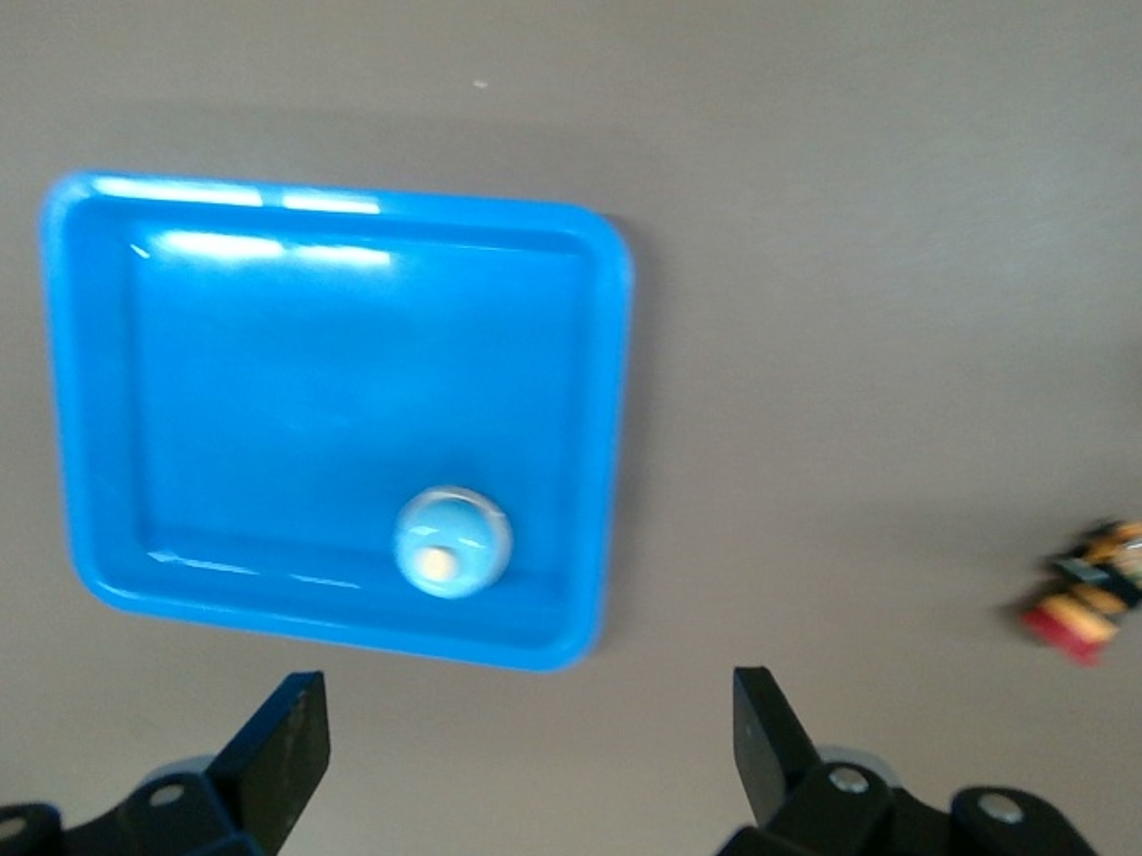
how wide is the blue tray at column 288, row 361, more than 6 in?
Yes
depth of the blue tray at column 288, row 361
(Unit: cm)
41.2 cm
